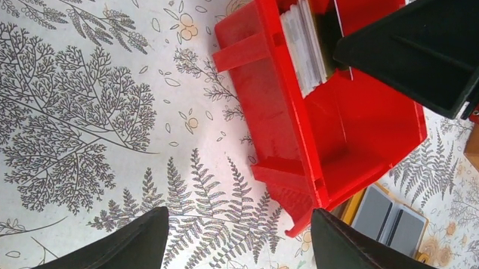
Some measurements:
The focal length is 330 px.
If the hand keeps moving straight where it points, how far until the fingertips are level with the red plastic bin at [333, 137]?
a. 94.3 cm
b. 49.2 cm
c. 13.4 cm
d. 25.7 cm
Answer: c. 13.4 cm
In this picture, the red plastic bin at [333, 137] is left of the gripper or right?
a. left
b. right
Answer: b. right
